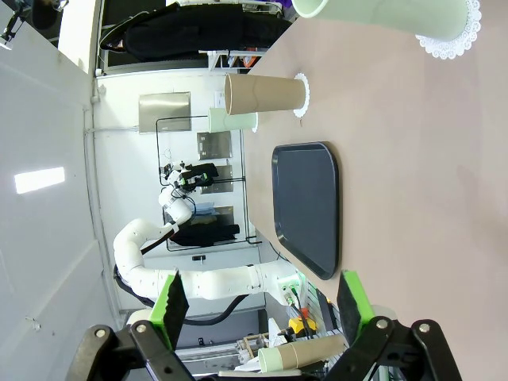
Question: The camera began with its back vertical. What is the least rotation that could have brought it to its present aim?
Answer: 14°.

